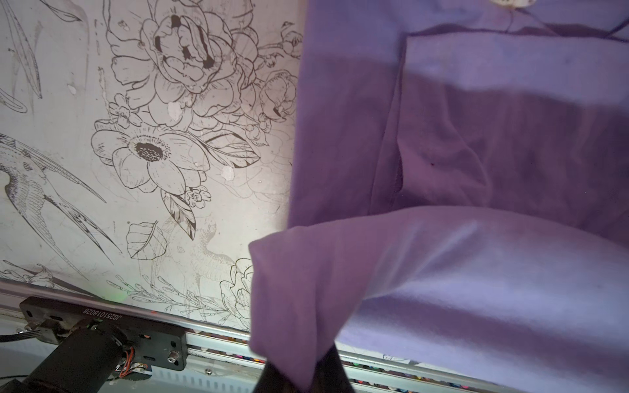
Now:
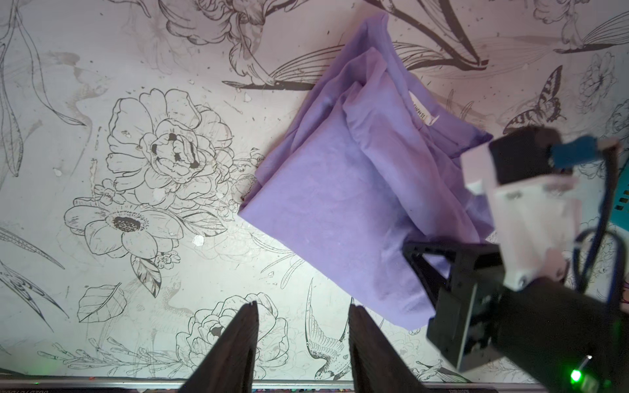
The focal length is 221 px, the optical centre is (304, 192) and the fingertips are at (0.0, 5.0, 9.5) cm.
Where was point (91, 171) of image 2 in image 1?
[101, 85]
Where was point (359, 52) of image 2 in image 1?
out of view
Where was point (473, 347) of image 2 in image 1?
out of view
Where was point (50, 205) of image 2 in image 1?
[76, 131]
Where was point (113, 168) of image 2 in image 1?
[120, 78]
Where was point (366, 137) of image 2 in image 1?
out of view
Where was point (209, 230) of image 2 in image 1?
[239, 159]
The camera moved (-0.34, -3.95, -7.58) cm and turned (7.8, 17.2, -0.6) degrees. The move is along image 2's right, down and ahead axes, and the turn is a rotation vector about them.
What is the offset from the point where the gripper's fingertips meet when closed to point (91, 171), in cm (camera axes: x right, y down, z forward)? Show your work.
Match in image 1: (101, 85)
Lens distortion: small
With the camera's turn undone = (101, 85) rotated by (-7.8, -17.2, 0.6) degrees = (-47, 80)
Parallax in x = -47 - 91 = -138 px
Pixels from centre = -47 - 304 = -351 px
Depth = (focal length · move right - pixels from centre · move ahead) / parallax = (221 · (-0.34) - (-351) · (-7.58)) / (-138) = (-75.14 - 2660.58) / (-138) = -2735.72 / (-138) = 19.8 cm
Right of the camera = (x - centre x) · depth / focal length = (91 - 304) · 19.8 / 221 = -19.1 cm
Down from the camera = (y - centre y) · depth / focal length = (171 - 192) · 19.8 / 221 = -1.9 cm
Offset = (right, down, depth) - fingertips = (-19.1, -1.9, 19.8) - (0.0, 5.0, 9.5) = (-19.1, -6.9, 10.3) cm
Would the fingertips close on that exact spot? no
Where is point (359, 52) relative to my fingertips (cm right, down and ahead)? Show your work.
Match in image 1: out of view, so can't triangulate
Depth ≈ 19.7 cm
Right of the camera ≈ 4.9 cm
Down from the camera ≈ -11.8 cm
Offset = (right, down, depth) - fingertips = (4.9, -11.8, 19.7) - (0.0, 5.0, 9.5) = (4.9, -16.8, 10.2) cm
Would the fingertips close on that exact spot? no
